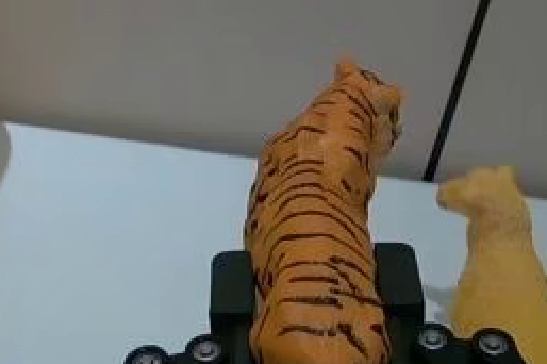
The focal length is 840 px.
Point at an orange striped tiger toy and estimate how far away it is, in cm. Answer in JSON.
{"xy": [320, 226], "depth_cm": 15.9}
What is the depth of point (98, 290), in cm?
26.9
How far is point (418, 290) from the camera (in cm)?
15.8
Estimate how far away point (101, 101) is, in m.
0.344
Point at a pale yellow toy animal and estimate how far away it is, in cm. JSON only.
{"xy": [507, 279], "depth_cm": 22.7}
